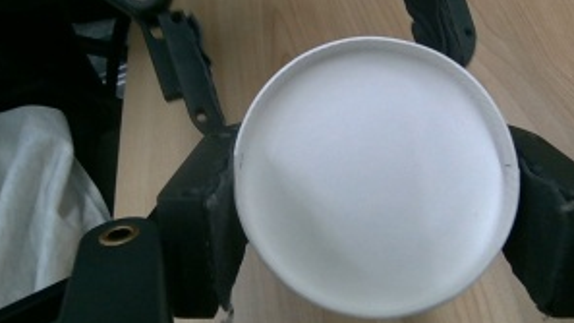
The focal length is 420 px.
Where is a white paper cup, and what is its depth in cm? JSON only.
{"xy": [377, 173], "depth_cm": 8.1}
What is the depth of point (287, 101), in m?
0.08
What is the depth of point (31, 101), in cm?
34.9
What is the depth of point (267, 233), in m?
0.08
